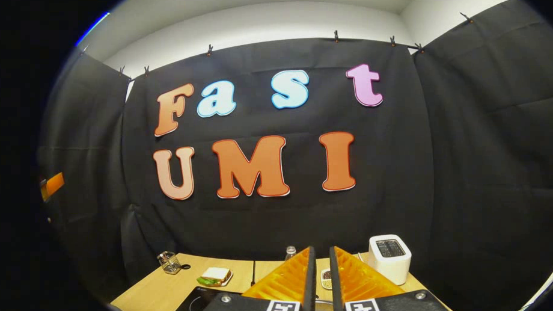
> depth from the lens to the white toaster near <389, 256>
41.0 cm
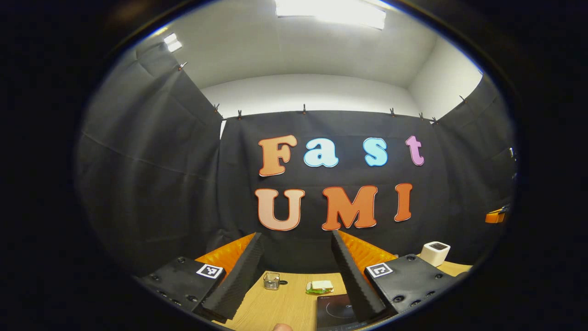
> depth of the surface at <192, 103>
69.3 cm
